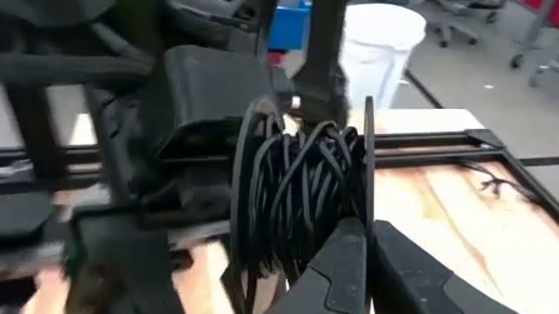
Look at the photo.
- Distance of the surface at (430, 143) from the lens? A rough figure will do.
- 72cm
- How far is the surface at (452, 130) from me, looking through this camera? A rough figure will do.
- 77cm
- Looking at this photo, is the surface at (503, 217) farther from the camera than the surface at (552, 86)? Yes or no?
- no
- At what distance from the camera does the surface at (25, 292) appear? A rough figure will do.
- 18cm
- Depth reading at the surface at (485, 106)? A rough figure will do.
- 257cm
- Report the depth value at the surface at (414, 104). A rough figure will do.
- 248cm
